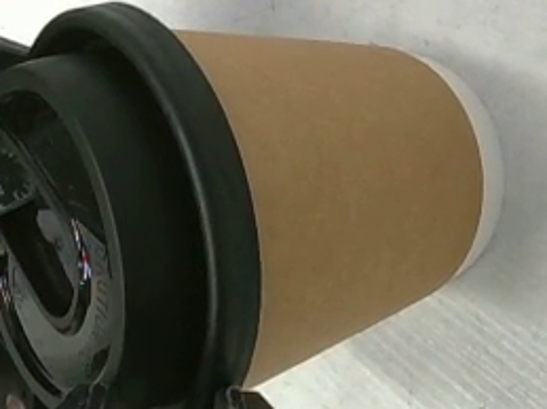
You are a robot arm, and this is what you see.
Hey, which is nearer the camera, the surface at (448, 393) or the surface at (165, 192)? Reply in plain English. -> In the depth comparison of the surface at (448, 393) and the surface at (165, 192), the closer one is the surface at (165, 192).
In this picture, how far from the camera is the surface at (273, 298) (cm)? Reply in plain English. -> In camera coordinates, the surface at (273, 298) has a depth of 14.7 cm.
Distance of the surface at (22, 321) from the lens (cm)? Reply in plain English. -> The camera is separated from the surface at (22, 321) by 18.7 cm.
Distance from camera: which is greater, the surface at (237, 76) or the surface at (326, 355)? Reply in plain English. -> Out of the surface at (237, 76) and the surface at (326, 355), the one further from the camera is the surface at (326, 355).
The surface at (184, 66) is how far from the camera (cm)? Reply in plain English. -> From the viewpoint of this photo, the surface at (184, 66) is 14.5 cm away.
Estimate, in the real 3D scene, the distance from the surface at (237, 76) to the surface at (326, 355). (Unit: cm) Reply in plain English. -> The real-world distance between the surface at (237, 76) and the surface at (326, 355) is approximately 13.3 cm.
